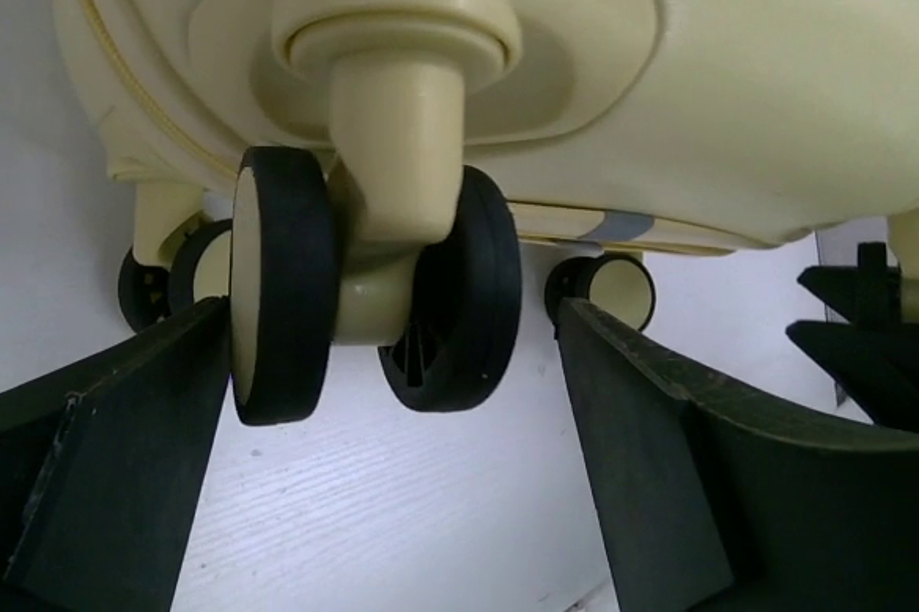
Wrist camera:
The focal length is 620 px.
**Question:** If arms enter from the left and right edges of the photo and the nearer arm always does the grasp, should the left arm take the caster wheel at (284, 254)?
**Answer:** yes

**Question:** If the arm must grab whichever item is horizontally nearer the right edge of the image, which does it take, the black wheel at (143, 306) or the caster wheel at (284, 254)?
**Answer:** the caster wheel

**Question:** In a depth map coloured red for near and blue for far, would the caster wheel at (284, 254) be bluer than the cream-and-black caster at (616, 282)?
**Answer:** no

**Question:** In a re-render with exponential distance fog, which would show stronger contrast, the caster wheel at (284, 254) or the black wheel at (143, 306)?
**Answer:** the caster wheel

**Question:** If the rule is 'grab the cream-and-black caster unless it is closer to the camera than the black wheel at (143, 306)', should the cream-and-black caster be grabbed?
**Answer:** yes

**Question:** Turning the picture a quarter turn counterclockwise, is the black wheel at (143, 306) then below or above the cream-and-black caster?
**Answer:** below

